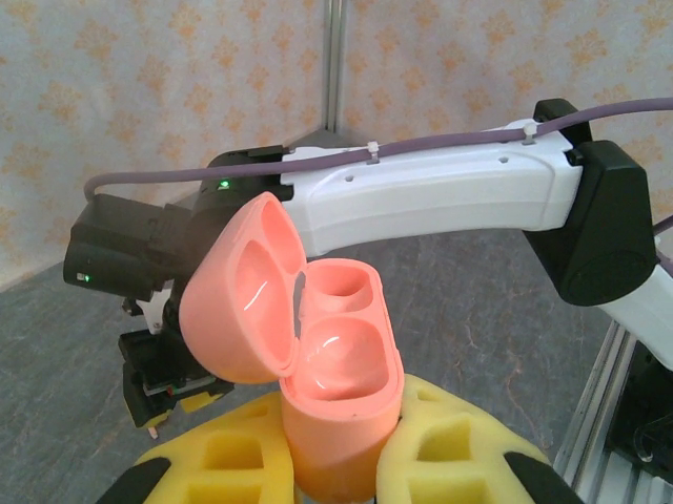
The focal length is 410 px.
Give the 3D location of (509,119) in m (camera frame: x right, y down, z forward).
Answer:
(0.330, -0.248, 0.762)

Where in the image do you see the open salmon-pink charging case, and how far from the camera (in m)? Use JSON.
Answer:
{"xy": [342, 389], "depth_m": 0.071}

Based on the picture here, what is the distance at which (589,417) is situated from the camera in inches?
19.42

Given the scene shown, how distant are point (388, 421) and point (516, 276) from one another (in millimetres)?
664

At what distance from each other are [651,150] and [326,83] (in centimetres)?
64.3

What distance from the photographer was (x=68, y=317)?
0.565 meters

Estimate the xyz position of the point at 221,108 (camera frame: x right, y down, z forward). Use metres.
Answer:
(-0.206, -0.271, 0.773)

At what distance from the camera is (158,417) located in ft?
1.169

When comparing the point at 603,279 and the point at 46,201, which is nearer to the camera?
the point at 603,279

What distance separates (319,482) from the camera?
6.9 cm

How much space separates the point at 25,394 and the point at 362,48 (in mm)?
838

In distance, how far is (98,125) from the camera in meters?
0.611

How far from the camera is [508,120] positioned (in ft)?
2.509

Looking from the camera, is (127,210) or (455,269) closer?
(127,210)

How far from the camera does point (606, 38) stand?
2.008 ft

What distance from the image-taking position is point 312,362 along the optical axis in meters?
0.075

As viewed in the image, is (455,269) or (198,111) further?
(198,111)

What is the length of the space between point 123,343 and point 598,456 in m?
0.512

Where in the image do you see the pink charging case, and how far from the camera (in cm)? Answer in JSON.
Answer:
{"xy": [338, 358], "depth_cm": 7.7}
